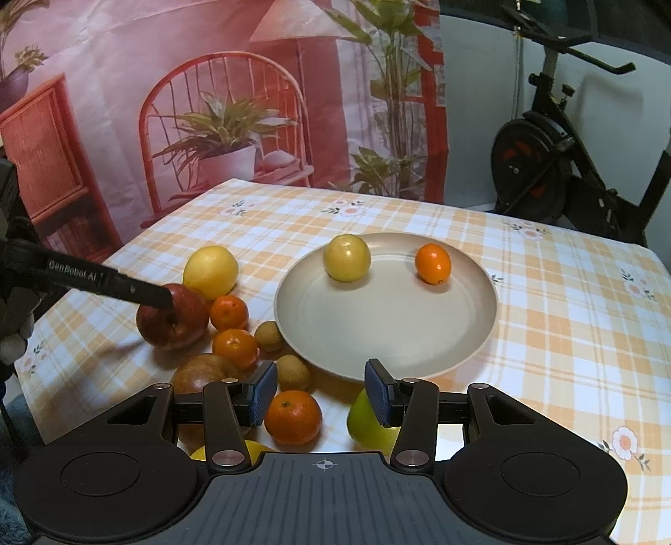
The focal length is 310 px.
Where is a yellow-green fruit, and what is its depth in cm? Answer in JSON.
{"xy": [347, 263], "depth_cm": 29.6}
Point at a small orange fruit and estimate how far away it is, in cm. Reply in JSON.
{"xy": [433, 264], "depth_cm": 28.1}
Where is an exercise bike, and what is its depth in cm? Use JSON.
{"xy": [545, 168], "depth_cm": 91.3}
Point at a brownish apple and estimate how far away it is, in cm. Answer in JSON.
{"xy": [201, 373], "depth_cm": 18.2}
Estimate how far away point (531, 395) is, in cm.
18.8
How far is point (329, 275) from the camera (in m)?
0.32
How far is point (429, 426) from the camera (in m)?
0.07
